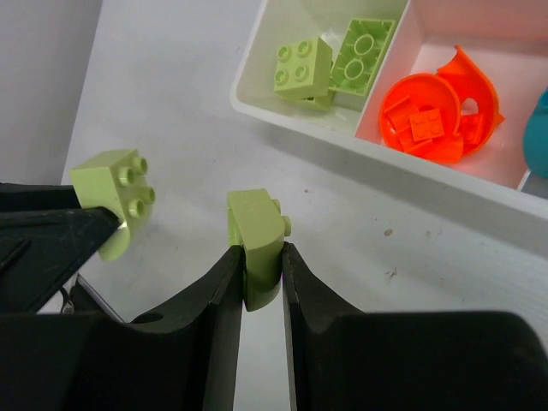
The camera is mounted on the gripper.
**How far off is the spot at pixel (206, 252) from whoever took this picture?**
approximately 0.321 m

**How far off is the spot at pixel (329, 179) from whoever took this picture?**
approximately 0.249 m

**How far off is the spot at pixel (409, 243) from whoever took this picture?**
approximately 0.210 m

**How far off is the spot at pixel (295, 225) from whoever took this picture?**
approximately 0.263 m

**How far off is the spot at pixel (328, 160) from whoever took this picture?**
approximately 0.250 m

